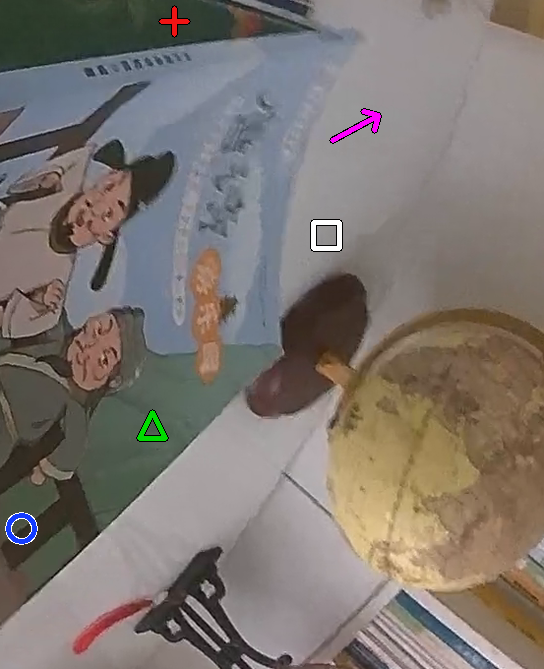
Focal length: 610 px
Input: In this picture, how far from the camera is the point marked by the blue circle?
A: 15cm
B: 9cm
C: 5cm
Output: A
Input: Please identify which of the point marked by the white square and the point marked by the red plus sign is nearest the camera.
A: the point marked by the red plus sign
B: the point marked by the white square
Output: A
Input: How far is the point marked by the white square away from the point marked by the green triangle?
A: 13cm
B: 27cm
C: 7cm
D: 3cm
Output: B
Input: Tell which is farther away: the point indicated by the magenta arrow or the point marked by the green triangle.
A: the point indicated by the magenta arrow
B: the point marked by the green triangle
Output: A
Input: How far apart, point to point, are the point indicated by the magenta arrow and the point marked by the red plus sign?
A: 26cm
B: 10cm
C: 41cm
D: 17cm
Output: A
